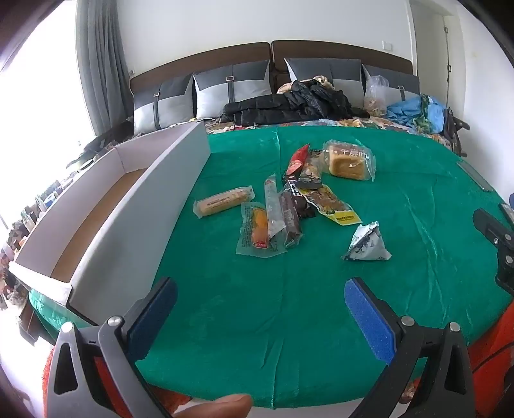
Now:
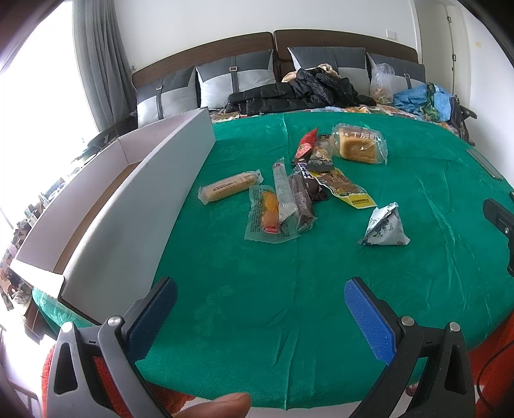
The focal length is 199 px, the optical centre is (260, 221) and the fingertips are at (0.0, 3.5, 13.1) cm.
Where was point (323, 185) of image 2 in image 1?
[311, 202]
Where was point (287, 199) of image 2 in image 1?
[276, 217]
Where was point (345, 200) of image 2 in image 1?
[331, 218]
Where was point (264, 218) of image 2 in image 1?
[254, 234]
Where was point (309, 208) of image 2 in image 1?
[296, 225]
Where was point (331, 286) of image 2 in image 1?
[314, 298]
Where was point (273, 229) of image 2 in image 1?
[262, 244]
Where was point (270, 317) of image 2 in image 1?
[259, 325]
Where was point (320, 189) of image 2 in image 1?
[307, 206]
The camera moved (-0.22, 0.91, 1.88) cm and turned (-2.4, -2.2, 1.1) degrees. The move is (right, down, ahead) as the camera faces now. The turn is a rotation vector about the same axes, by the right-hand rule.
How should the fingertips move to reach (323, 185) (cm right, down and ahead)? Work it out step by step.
In image 1: (311, 202)
Lens distortion: small
With the camera's turn undone = (311, 202) rotated by (2.4, 2.2, -1.1) degrees = (319, 192)
Disparity in y = 192 - 185 = 7 px, too small to triangulate
Depth ≈ 25.6 cm
Right of the camera ≈ 8.6 cm
Down from the camera ≈ -4.9 cm
From the fingertips = (right, down, depth) - fingertips = (8.6, -4.9, 25.6) - (0.0, 3.5, 13.1) = (8.6, -8.4, 12.5) cm
Between the fingers? no
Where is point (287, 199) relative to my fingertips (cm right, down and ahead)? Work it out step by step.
In image 1: (276, 217)
Lens distortion: small
With the camera's turn undone = (276, 217) rotated by (2.4, 2.2, -1.1) degrees = (284, 208)
Disparity in y = 208 - 199 = 9 px, too small to triangulate
Depth ≈ 24.2 cm
Right of the camera = (x - centre x) · depth / focal length = (287 - 260) · 24.2 / 199 = 3.3 cm
Down from the camera = (y - centre y) · depth / focal length = (199 - 221) · 24.2 / 199 = -2.7 cm
From the fingertips = (right, down, depth) - fingertips = (3.3, -2.7, 24.2) - (0.0, 3.5, 13.1) = (3.3, -6.2, 11.1) cm
Between the fingers? no
